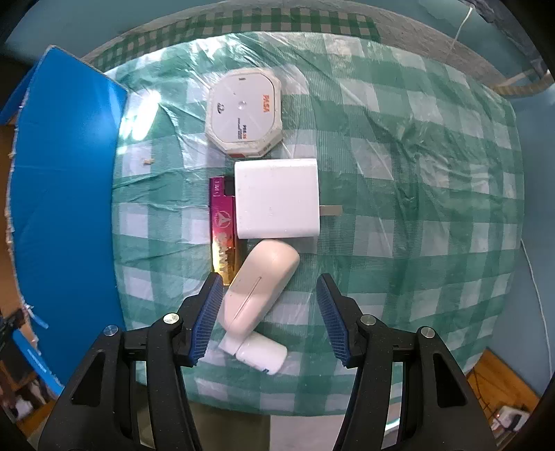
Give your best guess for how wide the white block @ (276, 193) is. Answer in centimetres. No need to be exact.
~5 centimetres.
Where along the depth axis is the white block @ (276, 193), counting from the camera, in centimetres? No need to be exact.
~12 centimetres.
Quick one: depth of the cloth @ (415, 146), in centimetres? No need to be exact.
~14 centimetres.
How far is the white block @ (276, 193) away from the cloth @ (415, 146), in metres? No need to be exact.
~0.12 metres.
